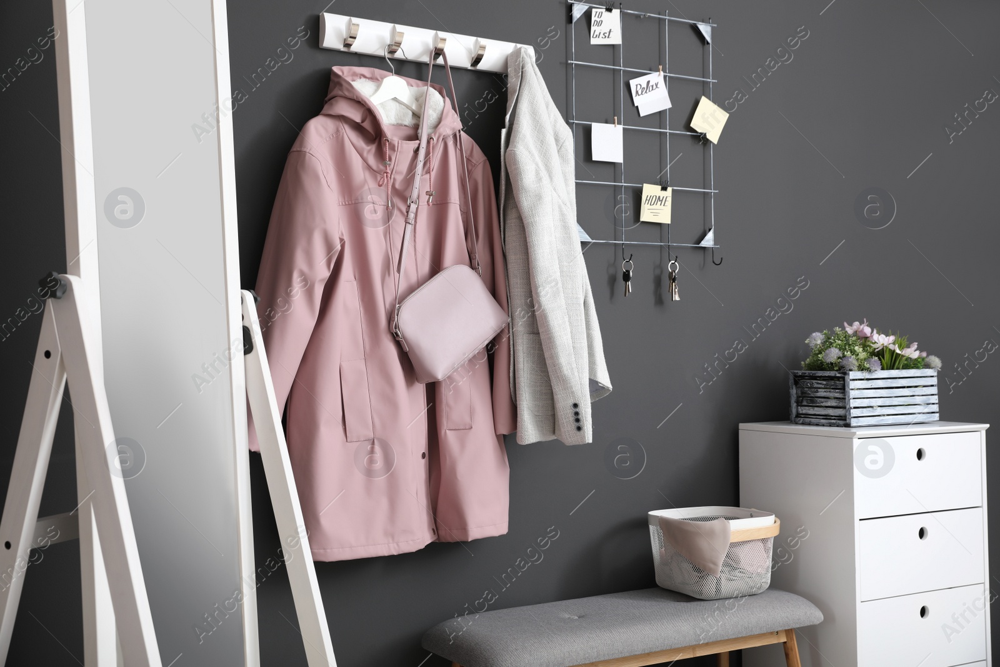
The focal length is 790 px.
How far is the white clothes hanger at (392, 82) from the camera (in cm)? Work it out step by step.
Edges: (384, 52), (420, 116)
Real span ≈ 17.2 cm
Apparent span = √((420 − 384)² + (116 − 52)²) = 73 px
Distance from the camera = focal length × real span ÷ apparent span = 790 × 17.2 ÷ 73 = 186.1 cm
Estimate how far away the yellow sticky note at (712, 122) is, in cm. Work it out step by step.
Edges: (702, 96), (716, 143)
Real span ≈ 14.3 cm
Apparent span = √((716 − 702)² + (143 − 96)²) = 49 px
Distance from the camera = focal length × real span ÷ apparent span = 790 × 14.3 ÷ 49 = 230.6 cm
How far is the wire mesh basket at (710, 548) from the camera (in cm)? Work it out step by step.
Edges: (649, 531), (778, 531)
Real span ≈ 31.6 cm
Apparent span = 778 − 649 = 129 px
Distance from the camera = focal length × real span ÷ apparent span = 790 × 31.6 ÷ 129 = 193.5 cm
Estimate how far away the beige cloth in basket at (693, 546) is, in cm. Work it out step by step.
Edges: (660, 527), (730, 528)
Real span ≈ 16.9 cm
Apparent span = √((730 − 660)² + (528 − 527)²) = 70 px
Distance from the camera = focal length × real span ÷ apparent span = 790 × 16.9 ÷ 70 = 190.7 cm
